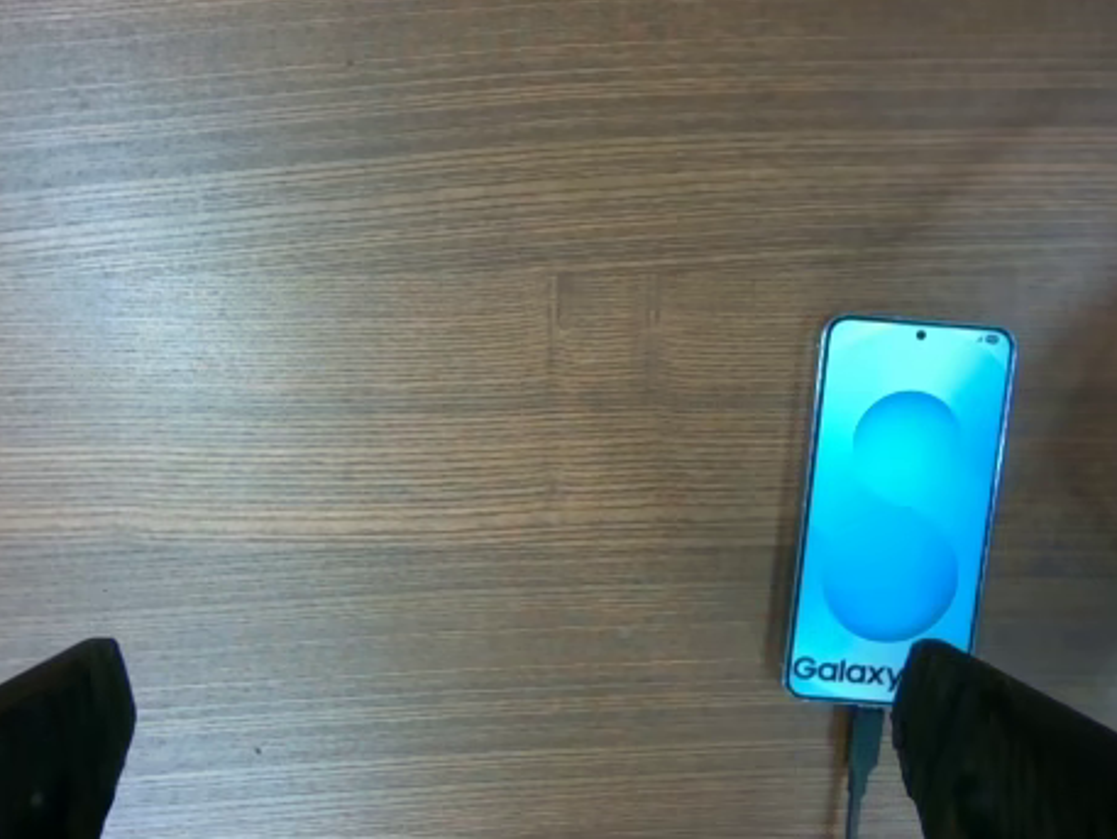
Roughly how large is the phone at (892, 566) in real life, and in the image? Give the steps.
Physical size: about 14.3 cm
Endpoints: (876, 702), (921, 323)
Size in the image = sqrt((921 - 876)^2 + (702 - 323)^2) = 382 px
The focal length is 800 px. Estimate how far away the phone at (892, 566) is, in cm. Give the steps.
Distance = focal length * physical size / size in the image = 800 * 14.3 / 382 = 29.9 cm
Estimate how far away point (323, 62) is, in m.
0.28
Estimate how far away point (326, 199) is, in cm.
28.7
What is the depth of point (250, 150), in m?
0.29
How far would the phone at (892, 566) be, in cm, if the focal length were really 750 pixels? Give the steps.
Distance = focal length * physical size / size in the image = 750 * 14.3 / 382 = 28.1 cm
